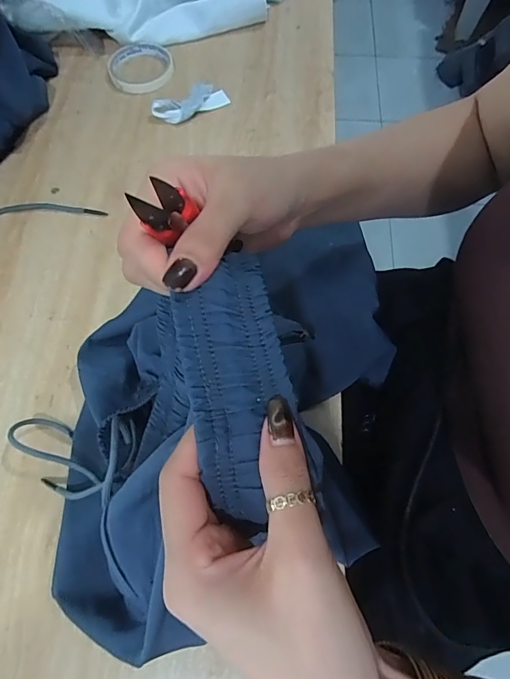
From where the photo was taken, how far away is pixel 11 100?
0.51 m

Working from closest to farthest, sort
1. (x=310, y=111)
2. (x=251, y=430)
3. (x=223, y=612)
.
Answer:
1. (x=223, y=612)
2. (x=251, y=430)
3. (x=310, y=111)

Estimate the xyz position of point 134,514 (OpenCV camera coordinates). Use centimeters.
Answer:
(-8.0, 11.6, 28.3)

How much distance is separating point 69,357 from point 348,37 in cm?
176.1

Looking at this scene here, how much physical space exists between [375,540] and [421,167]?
11.49 inches

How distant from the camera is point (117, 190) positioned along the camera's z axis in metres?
0.51

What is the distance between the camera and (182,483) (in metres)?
0.17

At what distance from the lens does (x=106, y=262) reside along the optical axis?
0.47m

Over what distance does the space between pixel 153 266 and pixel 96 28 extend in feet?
1.93

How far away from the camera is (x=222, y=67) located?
0.59 m

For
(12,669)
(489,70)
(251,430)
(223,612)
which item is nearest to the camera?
(223,612)

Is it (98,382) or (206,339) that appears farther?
(98,382)

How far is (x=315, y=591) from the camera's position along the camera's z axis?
5.87 inches

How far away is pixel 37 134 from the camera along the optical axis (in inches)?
21.63

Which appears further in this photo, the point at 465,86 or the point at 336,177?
the point at 465,86

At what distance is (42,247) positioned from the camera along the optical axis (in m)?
0.48

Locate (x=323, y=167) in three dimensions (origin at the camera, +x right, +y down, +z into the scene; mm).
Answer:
(41, -103, 254)

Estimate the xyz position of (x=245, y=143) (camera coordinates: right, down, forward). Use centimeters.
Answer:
(-1.2, -24.7, 53.6)

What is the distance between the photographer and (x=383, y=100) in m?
1.74

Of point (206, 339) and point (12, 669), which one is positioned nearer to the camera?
point (206, 339)

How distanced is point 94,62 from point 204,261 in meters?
0.59

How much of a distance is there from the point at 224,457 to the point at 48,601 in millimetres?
275

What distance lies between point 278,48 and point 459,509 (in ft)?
2.05
